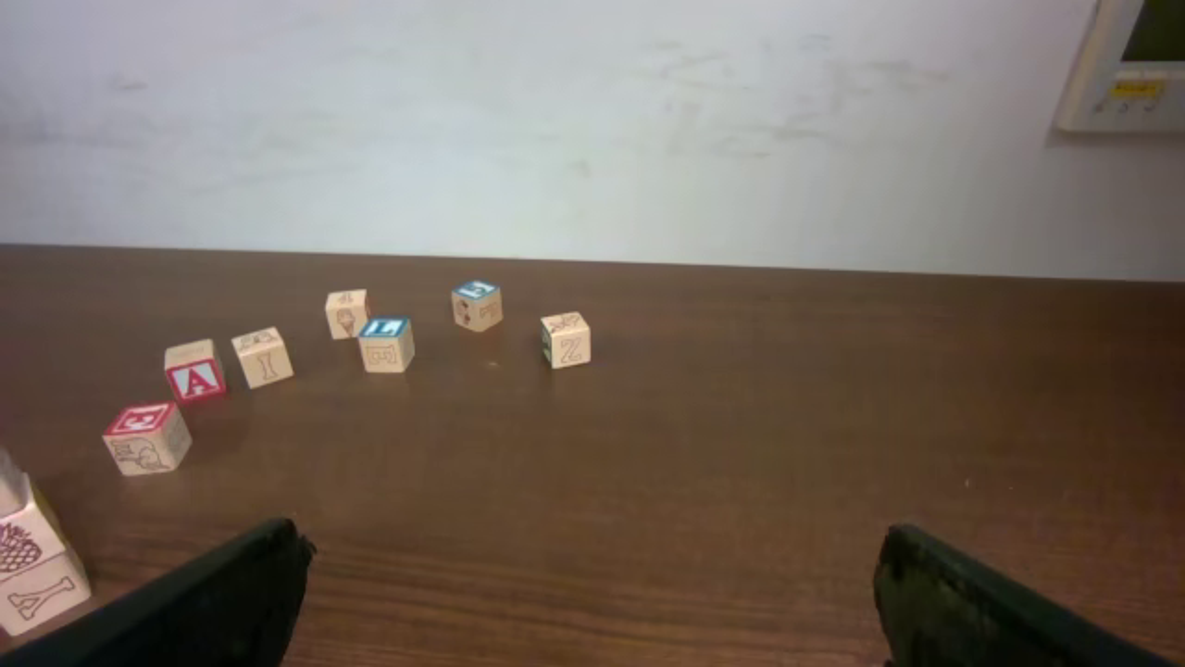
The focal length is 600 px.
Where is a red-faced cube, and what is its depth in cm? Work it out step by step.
Location: (145, 436)
Opposite edges: (143, 406), (152, 473)
Size in pixels = sqrt((152 - 143)^2 + (473 - 406)^2) = 68 px
True size ≈ 4.0 cm
Depth = focal length * true size / size in pixels = 600 * 4.0 / 68 = 35.3 cm
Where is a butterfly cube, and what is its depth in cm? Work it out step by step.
Location: (478, 295)
Opposite edges: (475, 280), (479, 330)
Size in pixels = sqrt((479 - 475)^2 + (330 - 280)^2) = 50 px
True size ≈ 4.3 cm
Depth = focal length * true size / size in pixels = 600 * 4.3 / 50 = 51.6 cm
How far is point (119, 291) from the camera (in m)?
0.578
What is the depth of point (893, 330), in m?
0.500
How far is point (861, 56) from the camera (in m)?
0.512
